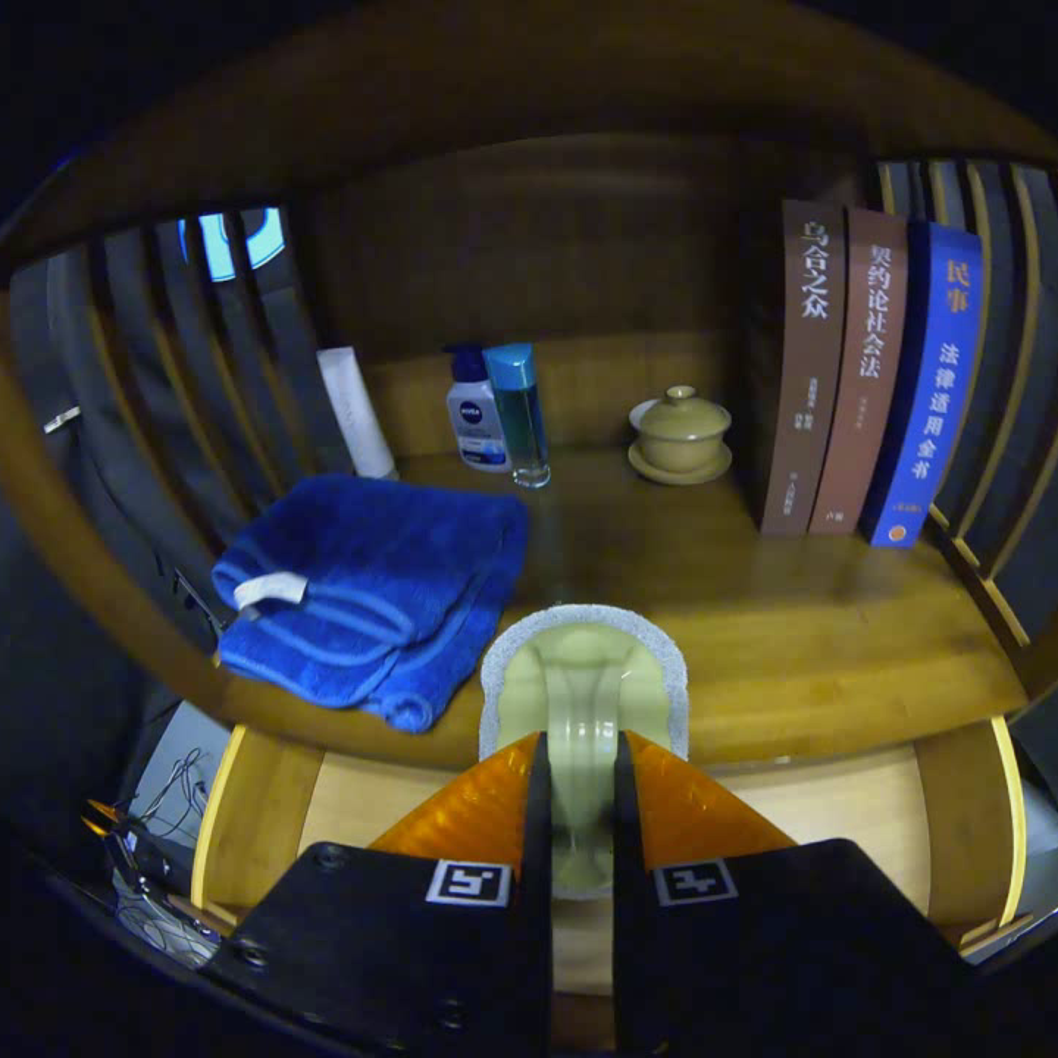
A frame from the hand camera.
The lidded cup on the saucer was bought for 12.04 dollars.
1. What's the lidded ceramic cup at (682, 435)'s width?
Probably around 7 cm.
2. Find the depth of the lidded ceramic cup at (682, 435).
Roughly 35 cm from the viewpoint.
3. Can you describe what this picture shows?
A gripper with orange fingers holds a pale green object in front of a wooden shelf with a folded towel, toiletries, a lidded cup and three upright books.
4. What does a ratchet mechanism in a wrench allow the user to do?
It lets the user keep turning a fastener in one direction without repositioning the wrench after each stroke.
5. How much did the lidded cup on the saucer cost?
12.04 dollars
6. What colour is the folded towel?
Blue
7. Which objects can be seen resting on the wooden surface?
Towel, white tube, two bottles, lidded cup, three books
